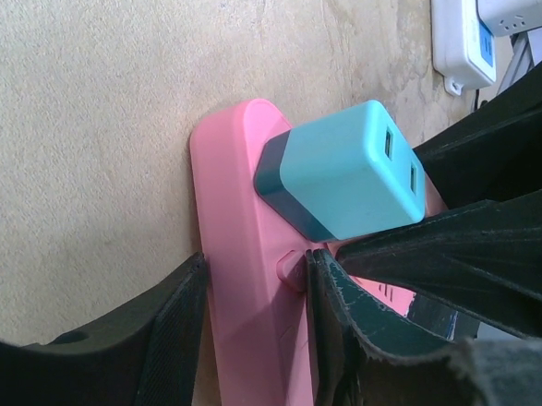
**Reading the image from right to left, which do you come to first, the teal plug or the pink strip?
A. the teal plug
B. the pink strip**
A.

**If the picture were mirrored top-to-bottom, would the teal plug then sit nearer the bottom edge than the pink strip?
A. yes
B. no**
A.

**Suppose a tracker confused the two and placed the pink strip at the teal plug's location. In the image, is its error toward the right or left?
A. left
B. right**
B.

